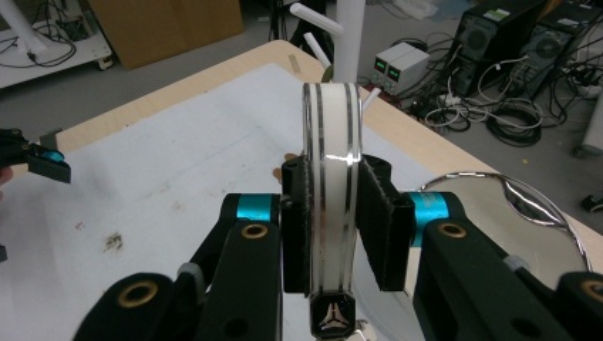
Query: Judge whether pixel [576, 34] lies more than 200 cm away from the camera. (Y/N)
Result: N
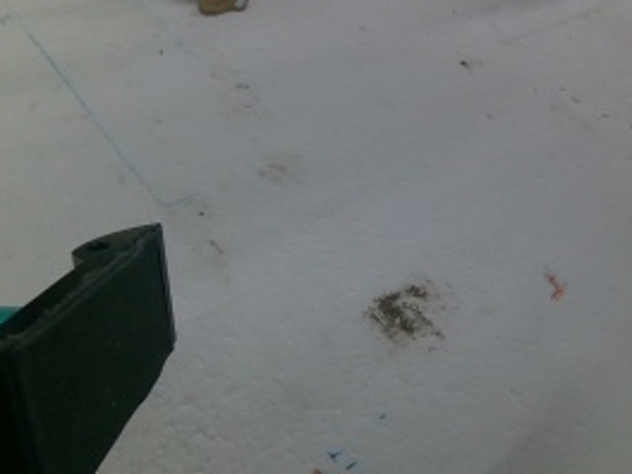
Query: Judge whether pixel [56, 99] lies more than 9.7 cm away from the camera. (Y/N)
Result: Y
